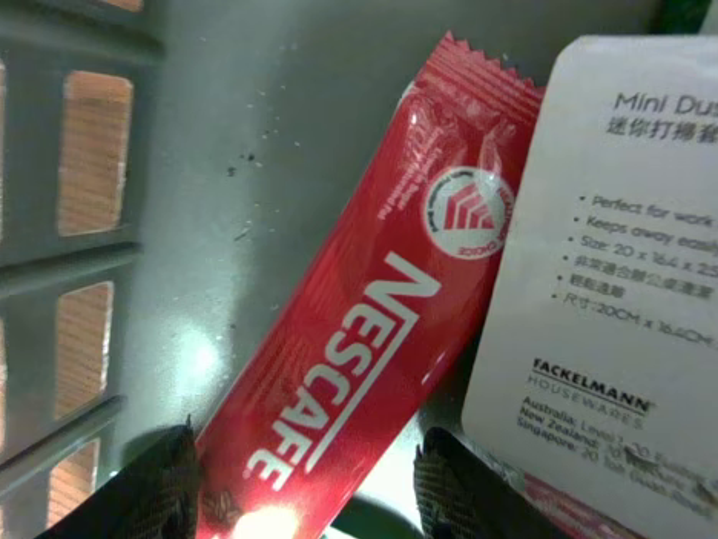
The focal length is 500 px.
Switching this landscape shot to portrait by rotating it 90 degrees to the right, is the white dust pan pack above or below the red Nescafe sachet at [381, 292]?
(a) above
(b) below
b
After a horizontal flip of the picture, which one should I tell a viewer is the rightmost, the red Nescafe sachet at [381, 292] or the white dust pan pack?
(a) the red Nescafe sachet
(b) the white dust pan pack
a
